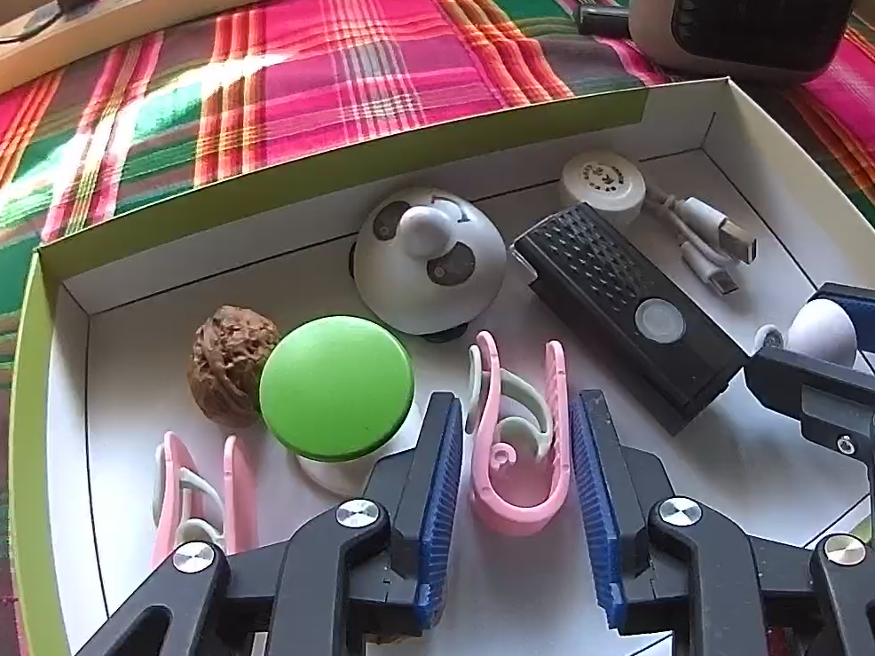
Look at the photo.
Q1. Hey, how wide's the black remote at (595, 280)? Report lengths in inches. No need to be exact.
A1. approx. 1 in

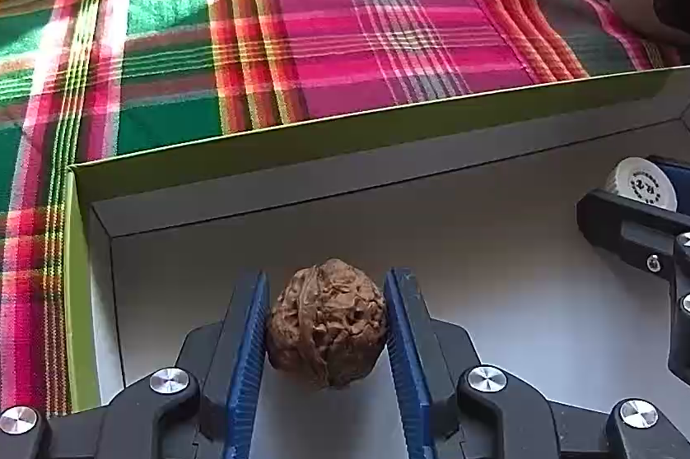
Q2. Hey, how wide's the walnut? Report lengths in inches. No need to be exact.
A2. approx. 1 in

